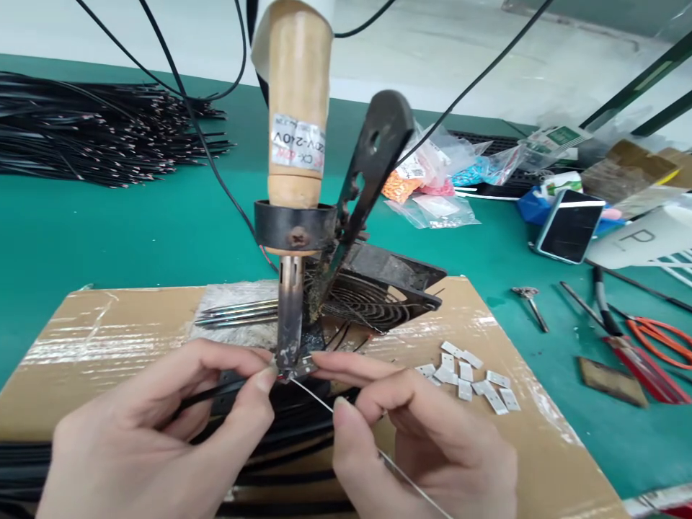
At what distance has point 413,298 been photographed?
168 mm

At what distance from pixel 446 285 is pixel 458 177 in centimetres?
33.1

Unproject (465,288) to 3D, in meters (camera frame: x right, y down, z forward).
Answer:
(0.159, 0.051, 0.320)

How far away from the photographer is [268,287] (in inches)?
8.01

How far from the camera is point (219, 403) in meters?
0.12

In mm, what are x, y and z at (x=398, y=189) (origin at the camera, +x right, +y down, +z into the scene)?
(94, -170, 425)

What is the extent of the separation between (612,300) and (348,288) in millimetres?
430

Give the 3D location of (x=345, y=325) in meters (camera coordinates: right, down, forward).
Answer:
(-0.002, 0.092, 0.239)

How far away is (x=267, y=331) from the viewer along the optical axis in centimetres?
17.5

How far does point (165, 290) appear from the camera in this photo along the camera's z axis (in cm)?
23.3

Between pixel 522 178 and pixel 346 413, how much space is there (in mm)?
643

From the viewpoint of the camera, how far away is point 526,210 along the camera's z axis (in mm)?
482

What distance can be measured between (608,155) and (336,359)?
74.7 centimetres

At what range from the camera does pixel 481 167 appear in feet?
1.56

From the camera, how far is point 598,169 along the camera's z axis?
518mm

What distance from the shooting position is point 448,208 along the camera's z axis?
1.450 ft
